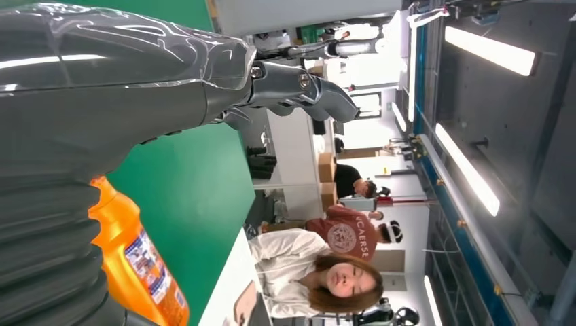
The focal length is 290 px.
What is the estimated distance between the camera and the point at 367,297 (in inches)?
43.15

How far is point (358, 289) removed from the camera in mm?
1093

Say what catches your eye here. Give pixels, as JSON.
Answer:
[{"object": "bottle", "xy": [140, 265]}]

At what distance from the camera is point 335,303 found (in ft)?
3.69

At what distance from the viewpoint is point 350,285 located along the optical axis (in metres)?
1.09
